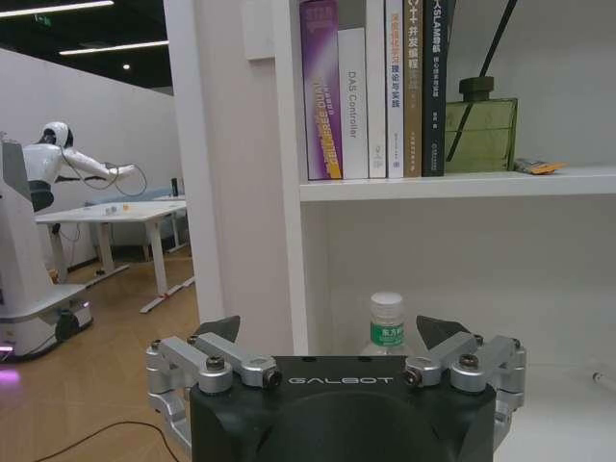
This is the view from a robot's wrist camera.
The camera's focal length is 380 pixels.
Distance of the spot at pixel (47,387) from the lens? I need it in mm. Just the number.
1956

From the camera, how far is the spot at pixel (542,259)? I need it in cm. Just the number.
61.6

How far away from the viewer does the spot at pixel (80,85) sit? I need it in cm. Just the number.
403.7

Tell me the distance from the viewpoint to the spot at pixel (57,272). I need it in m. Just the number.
3.191

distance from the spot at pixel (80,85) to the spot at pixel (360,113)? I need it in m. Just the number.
4.629

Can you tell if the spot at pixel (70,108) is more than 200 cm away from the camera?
yes

